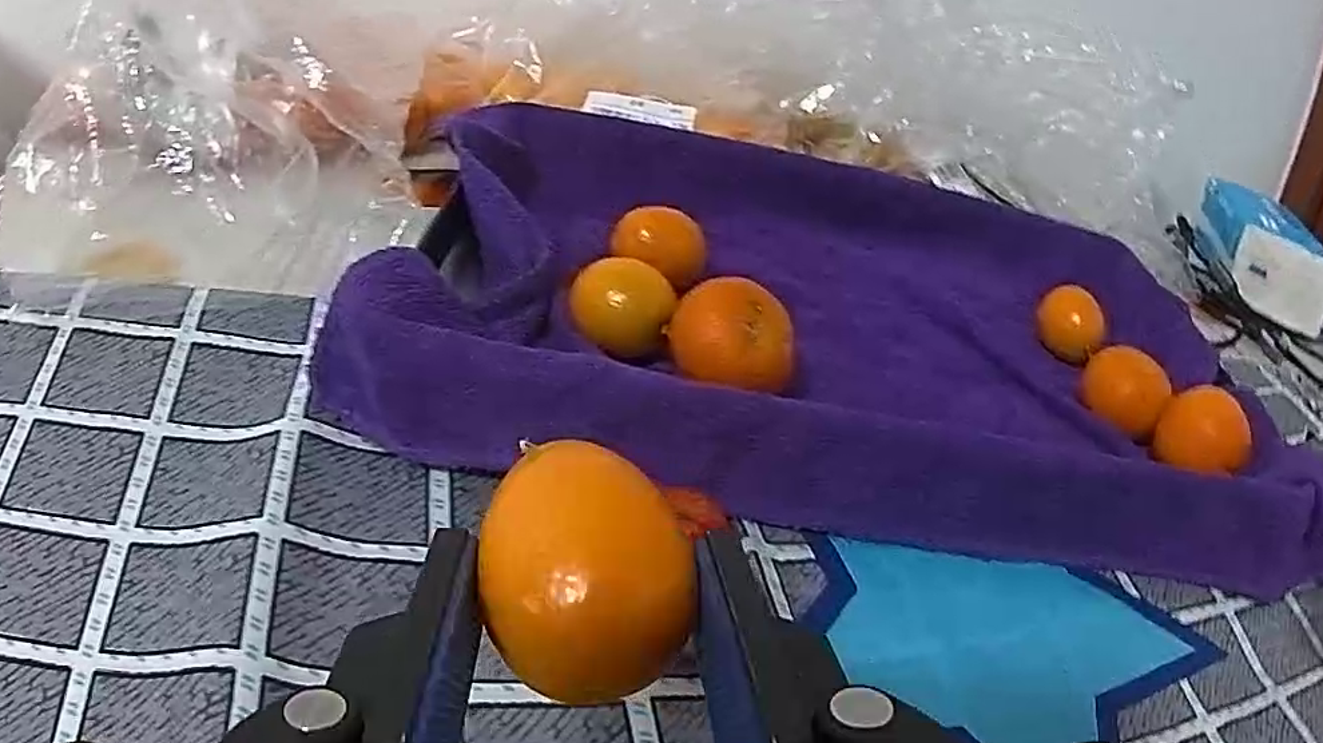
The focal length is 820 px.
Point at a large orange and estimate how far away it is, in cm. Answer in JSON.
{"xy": [585, 559], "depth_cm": 10.3}
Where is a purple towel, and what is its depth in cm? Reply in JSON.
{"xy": [1009, 468], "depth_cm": 20.6}
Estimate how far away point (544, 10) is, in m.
0.41
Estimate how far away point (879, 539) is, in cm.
21.8
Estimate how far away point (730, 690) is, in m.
0.09
